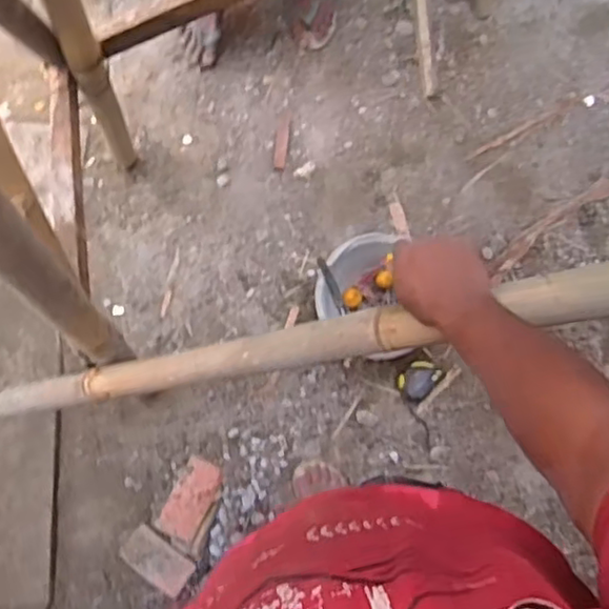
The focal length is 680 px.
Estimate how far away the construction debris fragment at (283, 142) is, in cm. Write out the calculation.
Endpoints: (285, 119), (278, 171)
True span ~ 12.5 cm
Span in pixels = sqrt((285 - 278)**2 + (171 - 119)**2) = 52 px
Distance from the camera = focal length * true span / span in pixels = 680 * 12.5 / 52 = 163.5 cm
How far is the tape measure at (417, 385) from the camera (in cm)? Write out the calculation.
Endpoints: (432, 362), (403, 398)
True span ~ 10.1 cm
Span in pixels = sqrt((432 - 403)**2 + (398 - 362)**2) = 46 px
Distance from the camera = focal length * true span / span in pixels = 680 * 10.1 / 46 = 149.3 cm
